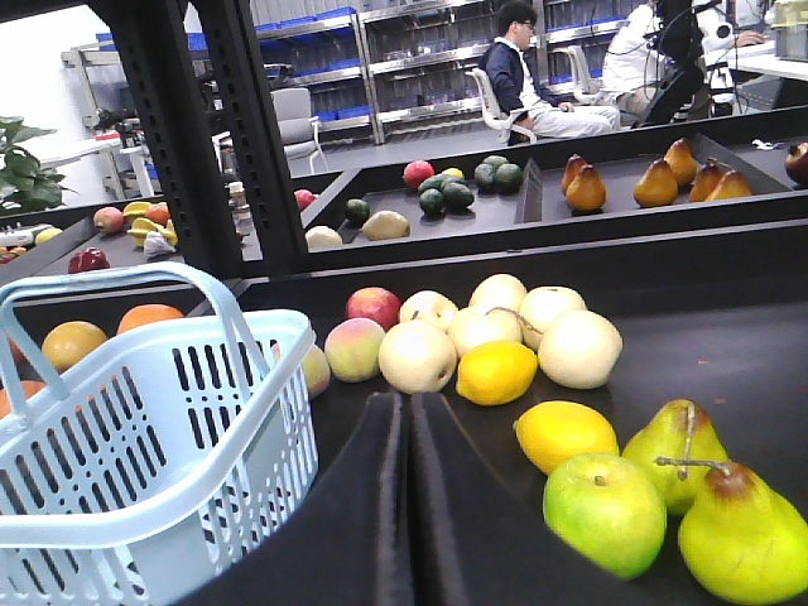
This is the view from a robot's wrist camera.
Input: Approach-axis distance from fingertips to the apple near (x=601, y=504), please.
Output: 22.2 centimeters
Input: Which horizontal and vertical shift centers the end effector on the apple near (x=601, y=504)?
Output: Right 12.9 centimeters / down 20.6 centimeters
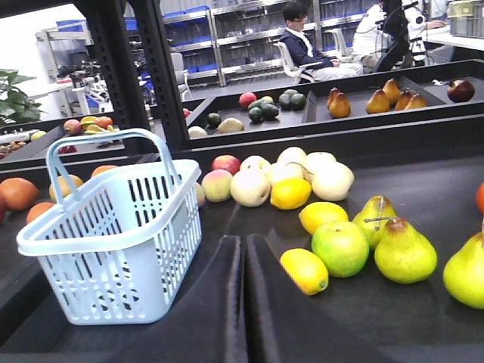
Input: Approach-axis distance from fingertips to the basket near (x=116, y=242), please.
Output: 27.8 centimeters
